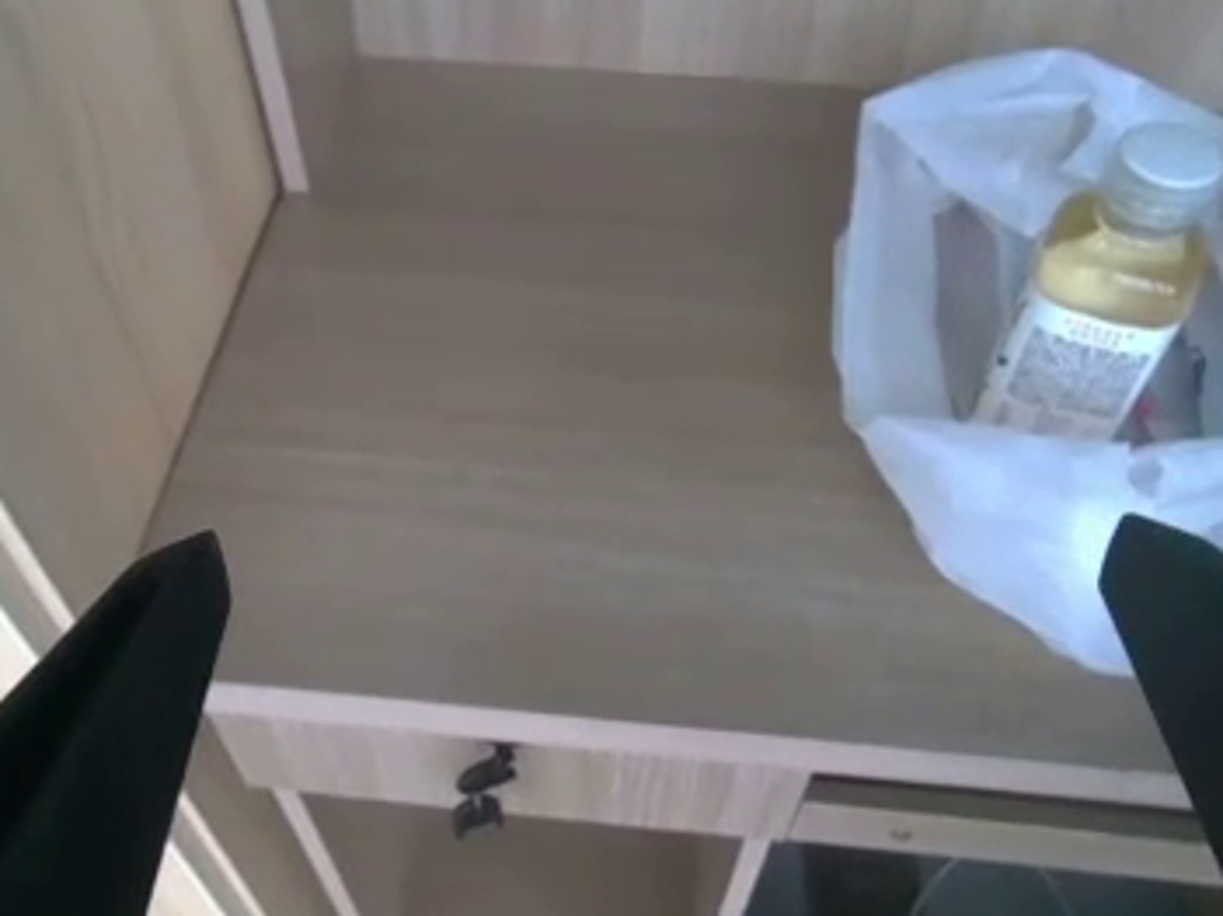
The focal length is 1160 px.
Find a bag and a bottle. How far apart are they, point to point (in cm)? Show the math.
Bag: at (1008, 503), depth ≈ 44.8 cm
Bottle: at (1123, 262), depth ≈ 43.9 cm
Gap in the image plane ≈ 9.9 cm
Depth gap = 44.8 − 43.9 = 0.9 cm
Straight-line distance = √(gap in the image plane² + depth gap²) = √(9.9² + 0.9²) = 9.9 cm
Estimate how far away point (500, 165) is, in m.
0.70
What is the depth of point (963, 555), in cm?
47.9
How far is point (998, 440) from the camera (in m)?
0.45
